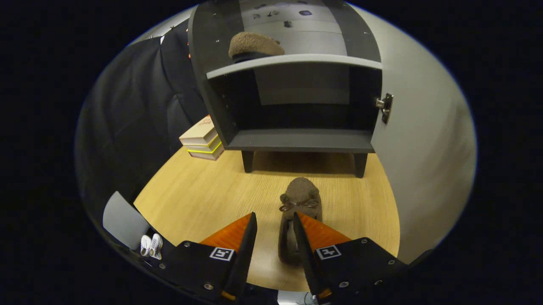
Q1. What depth would a depth sensor at the camera report for pixel 228,231?
A: 19 centimeters
B: 10 centimeters
A1. B

Q2. Where along the depth axis is the tabletop at 203,190, counting from the camera?
A: 35 centimeters
B: 21 centimeters
C: 102 centimeters
D: 60 centimeters
A2. A

Q3. Need depth of pixel 377,169 from the camera.
A: 32 centimeters
B: 17 centimeters
A3. A

Q4. depth of pixel 269,248
A: 14 centimeters
B: 21 centimeters
C: 31 centimeters
D: 45 centimeters
A4. B

Q5. what is distance of pixel 259,119 to the camera
A: 78 centimeters
B: 56 centimeters
C: 40 centimeters
A5. C

